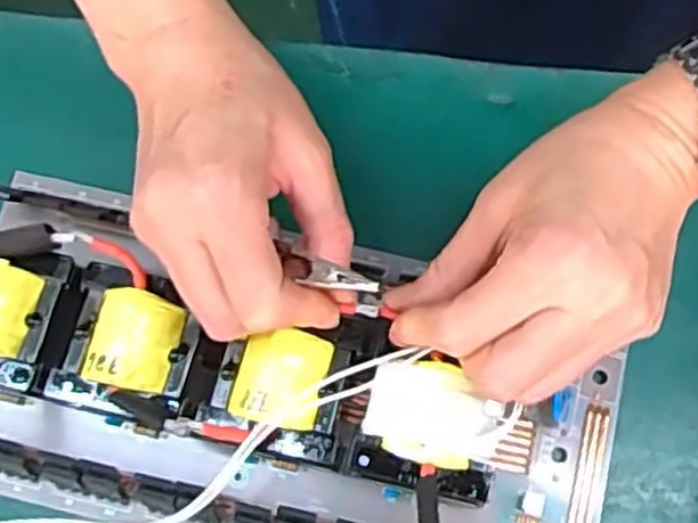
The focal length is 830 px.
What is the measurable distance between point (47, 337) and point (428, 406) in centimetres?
15.4

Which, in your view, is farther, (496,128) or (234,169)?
(496,128)

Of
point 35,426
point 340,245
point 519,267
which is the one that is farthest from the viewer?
point 35,426

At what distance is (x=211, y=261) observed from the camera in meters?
0.285

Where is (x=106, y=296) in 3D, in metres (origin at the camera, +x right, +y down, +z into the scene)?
(-0.095, 0.014, 0.332)

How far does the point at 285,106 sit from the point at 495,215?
0.086 metres

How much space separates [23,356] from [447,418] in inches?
6.62

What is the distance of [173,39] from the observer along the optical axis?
307 mm

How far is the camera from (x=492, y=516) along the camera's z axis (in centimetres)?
33.6

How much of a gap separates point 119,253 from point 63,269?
0.090 ft

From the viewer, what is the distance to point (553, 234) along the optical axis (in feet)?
0.871

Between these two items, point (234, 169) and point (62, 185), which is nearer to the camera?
point (234, 169)

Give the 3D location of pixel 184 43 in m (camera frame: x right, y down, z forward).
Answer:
(-0.059, -0.078, 0.306)

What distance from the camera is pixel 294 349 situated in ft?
1.043

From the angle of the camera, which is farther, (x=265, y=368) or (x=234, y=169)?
(x=265, y=368)

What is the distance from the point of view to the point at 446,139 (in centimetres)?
40.0

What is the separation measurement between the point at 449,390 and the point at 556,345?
52mm

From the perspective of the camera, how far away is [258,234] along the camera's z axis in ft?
0.916

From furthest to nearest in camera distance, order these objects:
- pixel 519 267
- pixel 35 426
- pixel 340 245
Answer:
pixel 35 426 → pixel 340 245 → pixel 519 267

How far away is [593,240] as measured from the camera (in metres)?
0.264

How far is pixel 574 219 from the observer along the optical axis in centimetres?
26.6

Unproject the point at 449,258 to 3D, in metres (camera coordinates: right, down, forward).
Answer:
(0.038, -0.001, 0.310)

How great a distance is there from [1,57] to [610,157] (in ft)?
0.997
